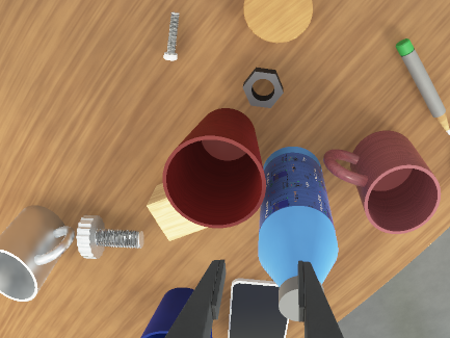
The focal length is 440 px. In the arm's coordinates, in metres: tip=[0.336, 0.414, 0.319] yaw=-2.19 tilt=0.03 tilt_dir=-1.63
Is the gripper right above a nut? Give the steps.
Nut: at (257, 98)
Going straight down, the gripper lands at: (269, 91)
Error right in the picture ≈ -0.010 m
Error up in the picture ≈ -0.003 m
Picture right, in the arm's axes = (cos(yaw), sin(yaw)) = (cos(-2.19), sin(-2.19)) = (-0.580, -0.814)
Picture up, in the arm's axes = (-sin(yaw), cos(yaw)) = (0.814, -0.580)
Move = error right × picture right + error up × picture up = -0.010 × (-0.580, -0.814) + (-0.003) × (0.814, -0.580) = (0.003, 0.010) m
Target = tip + move = (0.336, 0.414) + (0.003, 0.010) = (0.339, 0.424) m
Distance to move = √(0.003² + 0.010²) = 0.010 m
Lined up (within 0.02 m)? 0.010 < 0.02, so yes
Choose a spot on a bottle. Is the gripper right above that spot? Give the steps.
Bottle: at (295, 224)
Going straight down, the gripper lands at: (269, 91)
Error right in the picture ≈ 0.019 m
Error up in the picture ≈ -0.058 m
Picture right, in the arm's axes = (cos(yaw), sin(yaw)) = (cos(-2.19), sin(-2.19)) = (-0.580, -0.814)
Picture up, in the arm's axes = (-sin(yaw), cos(yaw)) = (0.814, -0.580)
Move = error right × picture right + error up × picture up = 0.019 × (-0.580, -0.814) + (-0.058) × (0.814, -0.580) = (-0.058, 0.018) m
Target = tip + move = (0.336, 0.414) + (-0.058, 0.018) = (0.278, 0.432) m
Distance to move = √((-0.058)² + 0.018²) = 0.061 m
Lined up (within 0.02 m)? 0.061 ≥ 0.02, so no
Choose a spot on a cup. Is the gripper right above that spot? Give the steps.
Cup: at (216, 172)
Going straight down, the gripper lands at: (269, 91)
Error right in the picture ≈ -0.051 m
Error up in the picture ≈ -0.070 m
Picture right, in the arm's axes = (cos(yaw), sin(yaw)) = (cos(-2.19), sin(-2.19)) = (-0.580, -0.814)
Picture up, in the arm's axes = (-sin(yaw), cos(yaw)) = (0.814, -0.580)
Move = error right × picture right + error up × picture up = -0.051 × (-0.580, -0.814) + (-0.070) × (0.814, -0.580) = (-0.027, 0.082) m
Target = tip + move = (0.336, 0.414) + (-0.027, 0.082) = (0.309, 0.496) m
Distance to move = √((-0.027)² + 0.082²) = 0.086 m
Lined up (within 0.02 m)? 0.086 ≥ 0.02, so no
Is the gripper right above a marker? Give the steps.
Marker: at (423, 81)
Going straight down, the gripper lands at: (269, 91)
Error right in the picture ≈ 0.144 m
Error up in the picture ≈ 0.014 m
Picture right, in the arm's axes = (cos(yaw), sin(yaw)) = (cos(-2.19), sin(-2.19)) = (-0.580, -0.814)
Picture up, in the arm's axes = (-sin(yaw), cos(yaw)) = (0.814, -0.580)
Move = error right × picture right + error up × picture up = 0.144 × (-0.580, -0.814) + 0.014 × (0.814, -0.580) = (-0.072, -0.125) m
Target = tip + move = (0.336, 0.414) + (-0.072, -0.125) = (0.264, 0.289) m
Distance to move = √((-0.072)² + (-0.125)²) = 0.144 m
Lined up (within 0.02 m)? 0.144 ≥ 0.02, so no
